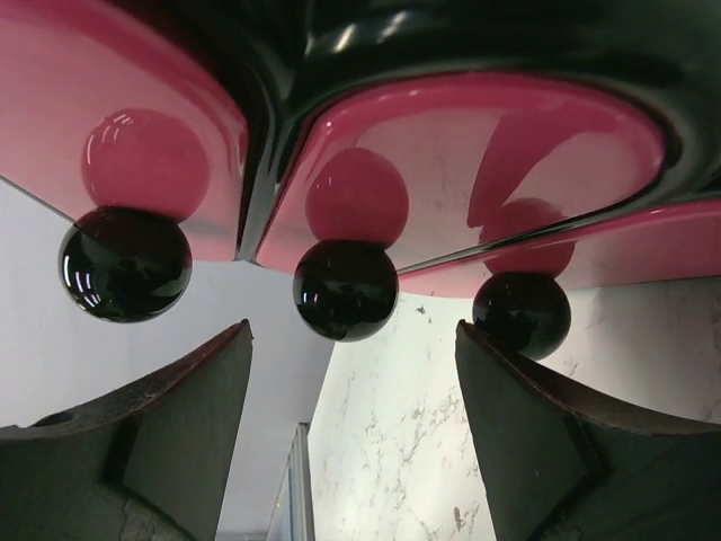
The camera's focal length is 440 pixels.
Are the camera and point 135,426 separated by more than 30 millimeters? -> Yes
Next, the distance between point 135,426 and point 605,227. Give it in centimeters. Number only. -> 9.6
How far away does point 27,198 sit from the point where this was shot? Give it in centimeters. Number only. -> 43.8
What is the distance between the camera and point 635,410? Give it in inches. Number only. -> 3.0
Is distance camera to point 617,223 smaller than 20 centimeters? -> Yes
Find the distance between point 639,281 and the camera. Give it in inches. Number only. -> 5.2
